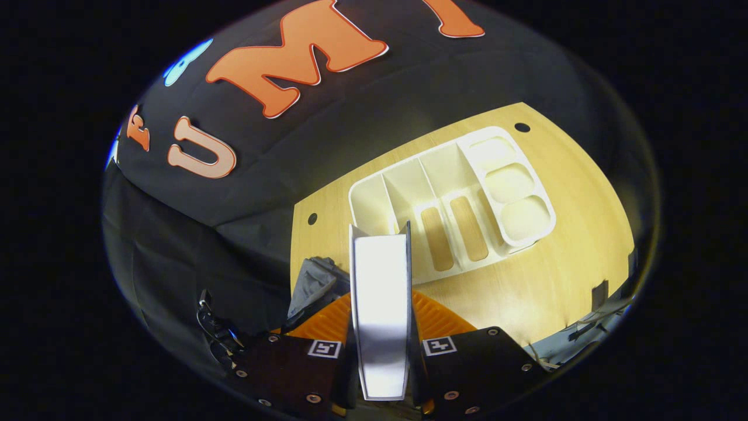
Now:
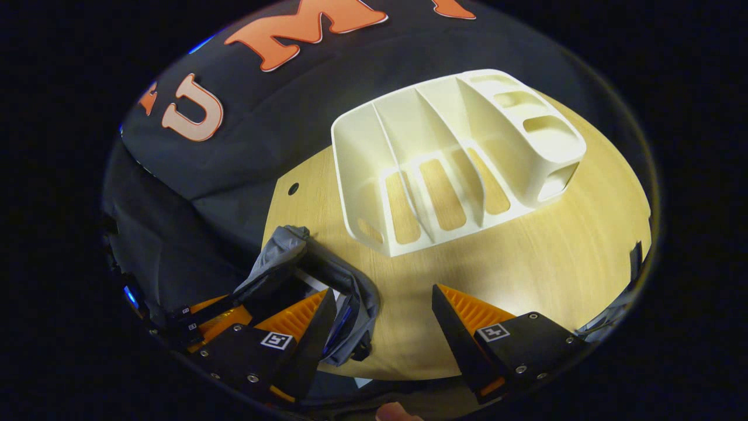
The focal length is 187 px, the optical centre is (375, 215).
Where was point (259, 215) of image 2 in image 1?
[280, 235]
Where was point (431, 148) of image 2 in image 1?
[431, 197]
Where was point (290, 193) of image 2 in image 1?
[309, 222]
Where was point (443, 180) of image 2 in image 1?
[438, 228]
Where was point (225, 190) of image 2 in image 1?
[246, 216]
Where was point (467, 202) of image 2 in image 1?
[455, 248]
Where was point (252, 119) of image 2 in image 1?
[265, 161]
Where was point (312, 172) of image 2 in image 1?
[328, 202]
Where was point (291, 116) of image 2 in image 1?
[304, 158]
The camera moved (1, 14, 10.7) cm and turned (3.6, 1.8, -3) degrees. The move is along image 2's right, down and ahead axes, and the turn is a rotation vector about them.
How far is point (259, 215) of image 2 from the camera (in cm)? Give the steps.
Same point in image 1: (280, 235)
Lens distortion: too large to triangulate
Depth ≈ 75.0 cm
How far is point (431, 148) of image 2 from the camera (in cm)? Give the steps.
Same point in image 1: (431, 197)
Lens distortion: too large to triangulate
Depth ≈ 33.4 cm
